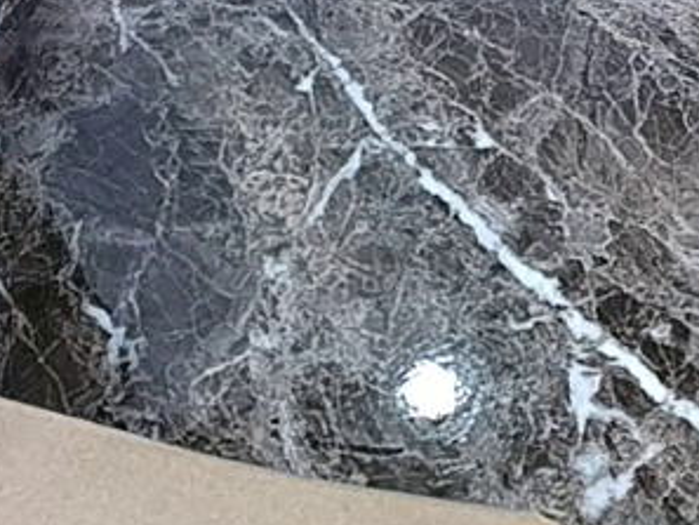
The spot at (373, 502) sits 10.9 cm from the camera.
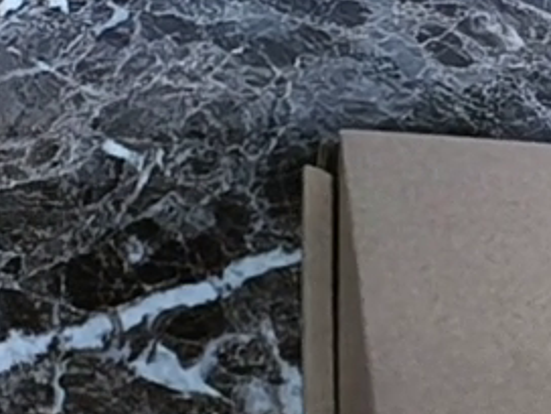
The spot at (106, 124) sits 17.2 cm from the camera.
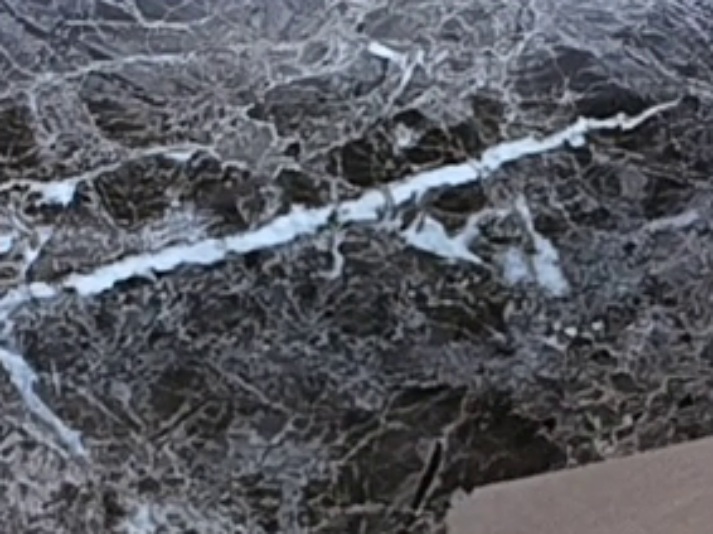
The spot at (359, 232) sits 21.5 cm from the camera.
